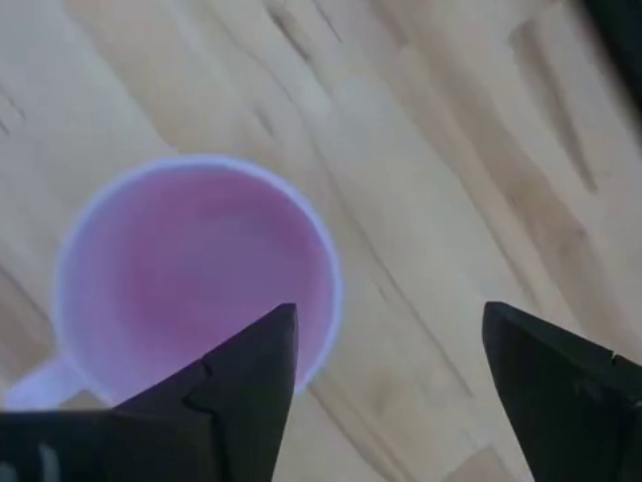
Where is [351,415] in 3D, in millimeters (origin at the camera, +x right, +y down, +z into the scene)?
(17, 98, 241)

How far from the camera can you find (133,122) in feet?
0.714

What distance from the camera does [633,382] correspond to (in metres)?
0.061

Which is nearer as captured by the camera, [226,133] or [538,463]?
[538,463]

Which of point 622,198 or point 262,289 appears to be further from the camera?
point 622,198

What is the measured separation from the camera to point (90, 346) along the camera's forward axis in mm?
140

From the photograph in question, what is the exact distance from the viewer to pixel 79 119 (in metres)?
0.215

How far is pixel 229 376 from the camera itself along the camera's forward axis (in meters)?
0.069

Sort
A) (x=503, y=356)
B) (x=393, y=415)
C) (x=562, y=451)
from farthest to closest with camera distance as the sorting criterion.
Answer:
(x=393, y=415), (x=503, y=356), (x=562, y=451)

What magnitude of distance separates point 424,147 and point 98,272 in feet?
0.547

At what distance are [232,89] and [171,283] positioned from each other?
101 millimetres

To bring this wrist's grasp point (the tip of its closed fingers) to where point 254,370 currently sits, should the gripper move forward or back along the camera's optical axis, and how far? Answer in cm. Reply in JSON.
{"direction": "back", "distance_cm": 3.5}

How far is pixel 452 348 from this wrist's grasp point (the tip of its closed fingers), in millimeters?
155

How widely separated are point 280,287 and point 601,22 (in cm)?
23.2

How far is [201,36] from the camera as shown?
0.217 metres

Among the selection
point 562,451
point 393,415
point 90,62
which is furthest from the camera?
point 393,415

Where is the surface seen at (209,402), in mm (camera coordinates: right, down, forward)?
(-16, 23, 62)

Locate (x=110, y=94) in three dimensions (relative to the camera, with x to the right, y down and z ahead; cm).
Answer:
(-10.1, -7.1, 21.5)

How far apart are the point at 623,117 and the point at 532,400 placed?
238 millimetres

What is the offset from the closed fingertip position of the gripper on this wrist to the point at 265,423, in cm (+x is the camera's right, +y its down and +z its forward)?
(-2.8, 1.4, -2.8)

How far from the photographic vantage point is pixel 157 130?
21.9 cm

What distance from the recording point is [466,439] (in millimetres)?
250

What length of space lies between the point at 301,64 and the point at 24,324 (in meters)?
0.188

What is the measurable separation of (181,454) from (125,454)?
0.037ft

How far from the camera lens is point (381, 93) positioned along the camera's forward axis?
0.228 meters

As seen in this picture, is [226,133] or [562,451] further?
[226,133]

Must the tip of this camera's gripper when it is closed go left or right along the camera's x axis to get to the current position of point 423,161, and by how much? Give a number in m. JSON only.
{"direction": "right", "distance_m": 0.038}
